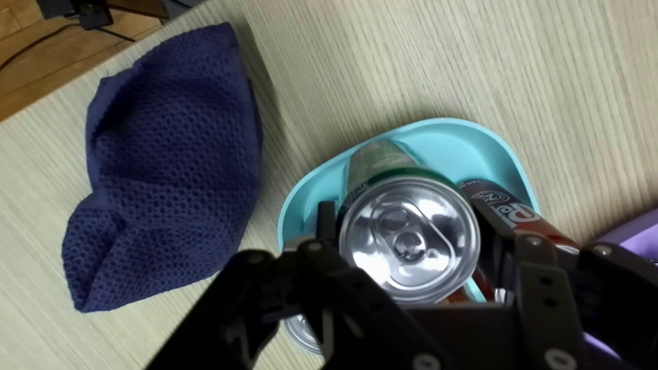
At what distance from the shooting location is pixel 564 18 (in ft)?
0.853

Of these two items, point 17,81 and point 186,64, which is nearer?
point 186,64

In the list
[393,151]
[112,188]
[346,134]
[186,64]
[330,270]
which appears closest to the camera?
[330,270]

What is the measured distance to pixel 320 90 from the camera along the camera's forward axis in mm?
282

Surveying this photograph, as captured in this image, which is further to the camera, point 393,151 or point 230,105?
point 230,105

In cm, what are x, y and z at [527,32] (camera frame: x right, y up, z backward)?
(13.7, 10.7, -26.4)

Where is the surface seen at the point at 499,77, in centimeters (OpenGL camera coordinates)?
(12.3, 7.8, -27.5)

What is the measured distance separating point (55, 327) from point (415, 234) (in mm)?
391

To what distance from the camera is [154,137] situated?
0.230 m

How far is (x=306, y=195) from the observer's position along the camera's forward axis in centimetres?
29.9

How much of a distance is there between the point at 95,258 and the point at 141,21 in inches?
32.51

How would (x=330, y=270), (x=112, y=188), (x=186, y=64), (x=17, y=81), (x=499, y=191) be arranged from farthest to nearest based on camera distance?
(x=17, y=81), (x=499, y=191), (x=186, y=64), (x=112, y=188), (x=330, y=270)

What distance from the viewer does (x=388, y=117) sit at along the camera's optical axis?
28.8cm

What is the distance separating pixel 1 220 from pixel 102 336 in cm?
14.0

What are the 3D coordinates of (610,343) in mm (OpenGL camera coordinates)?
(83, -47, -112)

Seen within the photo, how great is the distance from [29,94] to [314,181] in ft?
3.412

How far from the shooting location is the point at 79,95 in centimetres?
28.5

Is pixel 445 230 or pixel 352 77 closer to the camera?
pixel 445 230

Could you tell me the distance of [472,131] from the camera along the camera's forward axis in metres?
0.262

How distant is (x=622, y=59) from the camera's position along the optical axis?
0.268 m

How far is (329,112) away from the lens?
28.8cm

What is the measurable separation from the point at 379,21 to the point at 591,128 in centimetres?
17.9

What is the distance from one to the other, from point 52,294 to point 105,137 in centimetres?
22.1
